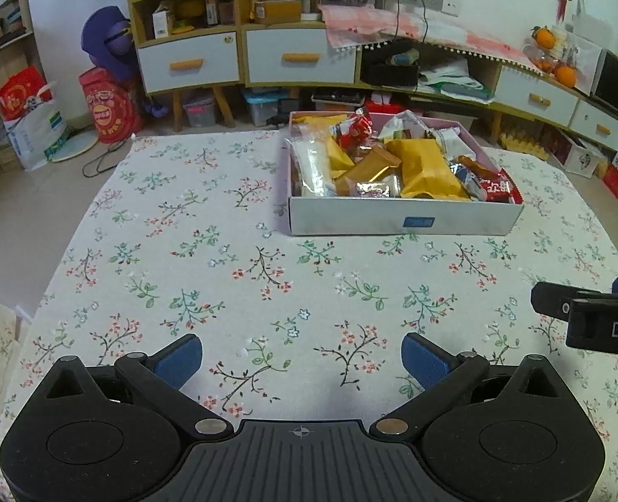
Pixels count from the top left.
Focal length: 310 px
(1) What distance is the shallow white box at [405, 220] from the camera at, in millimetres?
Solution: Roughly 285 millimetres from the viewpoint.
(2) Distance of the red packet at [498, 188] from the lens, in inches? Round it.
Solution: Roughly 11 inches from the viewpoint.
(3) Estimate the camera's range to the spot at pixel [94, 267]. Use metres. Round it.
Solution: I'd estimate 0.27 metres.
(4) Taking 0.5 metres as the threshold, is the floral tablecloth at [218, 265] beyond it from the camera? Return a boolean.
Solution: False
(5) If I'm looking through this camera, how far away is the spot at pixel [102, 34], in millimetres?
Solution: I'd estimate 735 millimetres.
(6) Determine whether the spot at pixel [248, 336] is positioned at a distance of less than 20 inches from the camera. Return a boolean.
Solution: True
